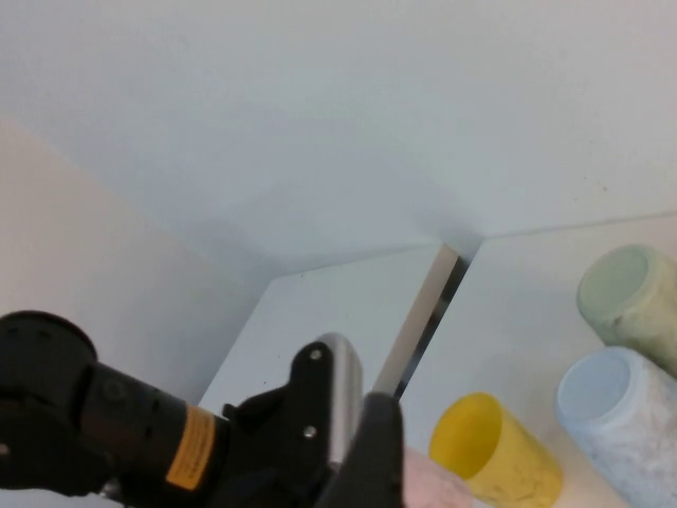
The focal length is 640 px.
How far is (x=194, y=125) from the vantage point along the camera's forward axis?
971 mm

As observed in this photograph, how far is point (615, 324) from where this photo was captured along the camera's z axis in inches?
14.66

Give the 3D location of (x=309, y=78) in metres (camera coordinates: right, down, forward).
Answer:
(-0.030, -0.212, 0.721)

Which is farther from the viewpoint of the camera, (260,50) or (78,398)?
(260,50)

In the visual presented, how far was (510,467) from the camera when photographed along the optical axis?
48.0cm

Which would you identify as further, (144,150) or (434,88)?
(144,150)

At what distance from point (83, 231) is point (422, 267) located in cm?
89.6

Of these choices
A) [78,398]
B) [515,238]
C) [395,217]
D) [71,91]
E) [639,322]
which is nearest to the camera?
[78,398]

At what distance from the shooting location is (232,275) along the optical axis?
164.4cm

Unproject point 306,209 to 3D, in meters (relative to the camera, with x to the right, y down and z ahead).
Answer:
(-0.049, -0.096, 1.044)

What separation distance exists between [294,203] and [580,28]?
24.46 inches

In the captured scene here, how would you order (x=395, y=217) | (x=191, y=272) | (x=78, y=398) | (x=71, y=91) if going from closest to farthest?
(x=78, y=398), (x=395, y=217), (x=71, y=91), (x=191, y=272)

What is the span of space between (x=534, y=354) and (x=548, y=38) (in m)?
0.296

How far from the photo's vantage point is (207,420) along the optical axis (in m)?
0.339

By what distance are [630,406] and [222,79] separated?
646mm

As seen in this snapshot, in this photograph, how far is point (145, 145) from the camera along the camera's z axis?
3.750 ft

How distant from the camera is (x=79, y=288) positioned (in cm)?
147.8

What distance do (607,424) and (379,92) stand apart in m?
0.444

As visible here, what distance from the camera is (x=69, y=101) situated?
44.71 inches

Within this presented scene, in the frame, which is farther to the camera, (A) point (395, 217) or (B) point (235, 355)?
(B) point (235, 355)

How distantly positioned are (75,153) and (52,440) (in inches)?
49.01

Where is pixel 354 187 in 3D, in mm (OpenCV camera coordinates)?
(26, -112, 896)

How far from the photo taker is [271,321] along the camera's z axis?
1.280 meters
